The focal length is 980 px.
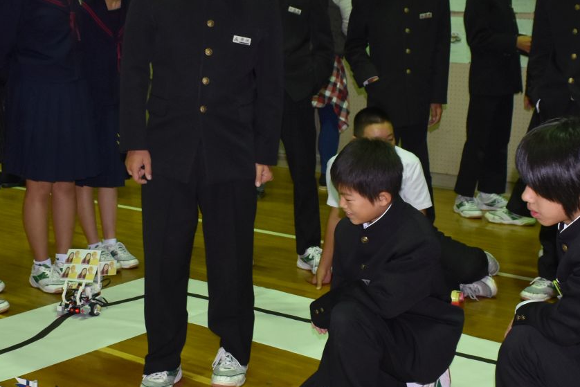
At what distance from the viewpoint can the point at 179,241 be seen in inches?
132

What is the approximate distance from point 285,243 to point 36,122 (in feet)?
5.68

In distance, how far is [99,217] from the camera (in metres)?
6.44

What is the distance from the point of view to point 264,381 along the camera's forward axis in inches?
141

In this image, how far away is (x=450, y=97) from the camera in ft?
23.9

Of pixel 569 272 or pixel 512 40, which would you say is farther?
pixel 512 40

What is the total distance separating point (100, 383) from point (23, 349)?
0.50 m

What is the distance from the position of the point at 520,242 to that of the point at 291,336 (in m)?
2.03

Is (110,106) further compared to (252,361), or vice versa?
(110,106)

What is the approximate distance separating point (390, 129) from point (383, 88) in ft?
3.89

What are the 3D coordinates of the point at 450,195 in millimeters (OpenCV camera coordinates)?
(1143, 22, 7057)

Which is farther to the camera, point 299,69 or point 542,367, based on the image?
point 299,69

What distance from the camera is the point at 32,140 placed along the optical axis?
445cm

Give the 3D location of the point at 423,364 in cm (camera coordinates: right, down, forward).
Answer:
(41, 53, 303)

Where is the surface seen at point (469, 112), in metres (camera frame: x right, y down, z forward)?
(1.15, -0.51, 6.44)

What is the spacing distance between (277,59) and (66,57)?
4.50 ft

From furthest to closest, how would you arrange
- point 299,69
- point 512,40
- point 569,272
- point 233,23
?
point 512,40 > point 299,69 > point 233,23 > point 569,272

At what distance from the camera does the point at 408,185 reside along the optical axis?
389 cm

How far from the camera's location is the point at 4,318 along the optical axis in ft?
14.0

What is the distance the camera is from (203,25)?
3301 millimetres

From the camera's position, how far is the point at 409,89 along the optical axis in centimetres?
529

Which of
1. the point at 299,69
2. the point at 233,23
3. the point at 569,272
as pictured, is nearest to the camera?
the point at 569,272

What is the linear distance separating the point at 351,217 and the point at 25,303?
208cm
